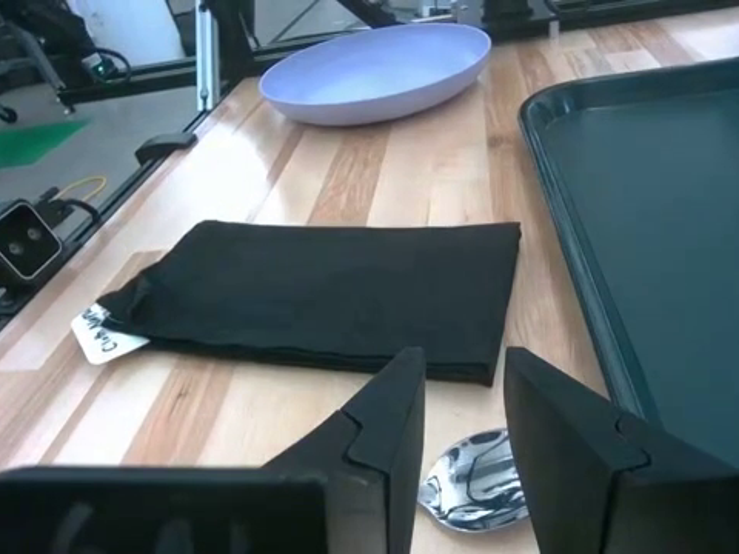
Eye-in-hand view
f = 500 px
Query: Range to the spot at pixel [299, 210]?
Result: 388mm
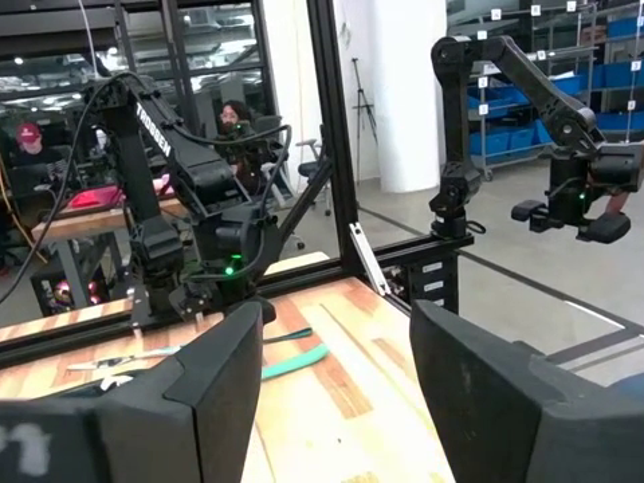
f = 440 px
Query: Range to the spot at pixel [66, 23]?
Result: 3353mm
